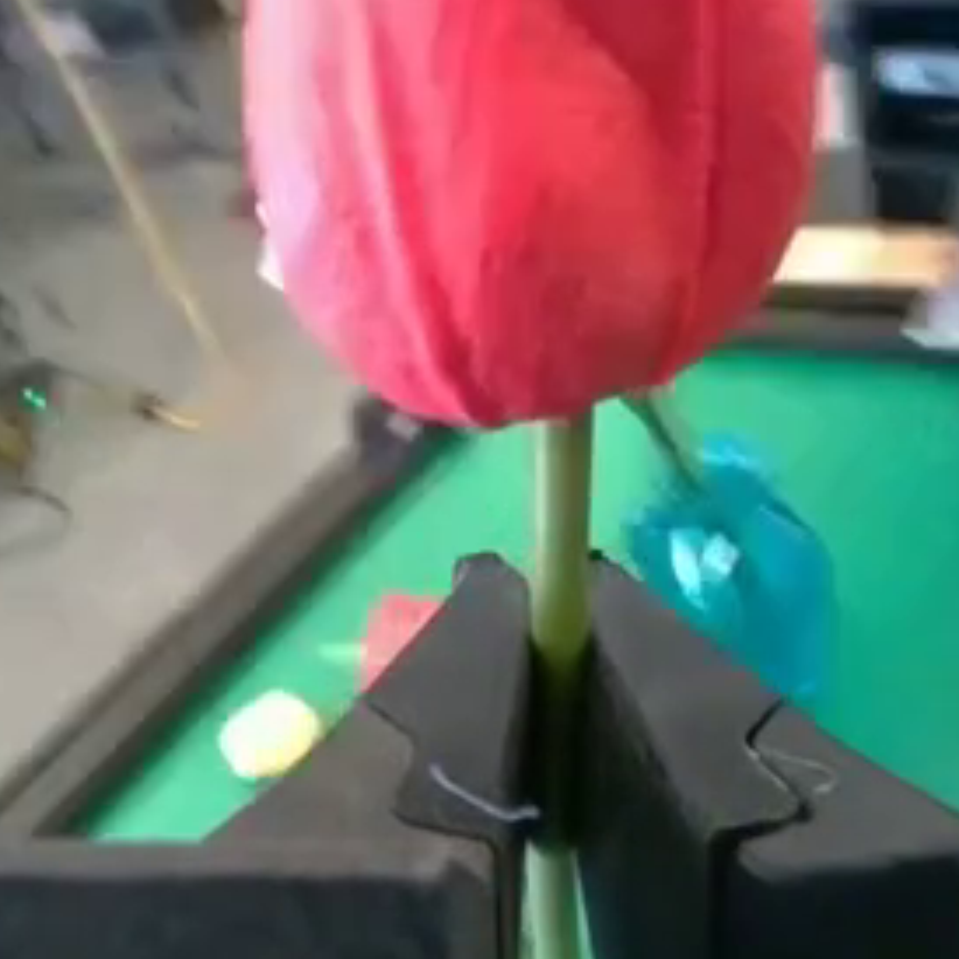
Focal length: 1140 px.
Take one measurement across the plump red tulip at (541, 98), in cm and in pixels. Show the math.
Actual span ≈ 4.1 cm
Edge pixels: (246, 98), (810, 98)
Span in the image = 810 - 246 = 564 px
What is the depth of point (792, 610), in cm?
50.2
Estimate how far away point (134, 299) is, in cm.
353.9
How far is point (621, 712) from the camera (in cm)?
7.5
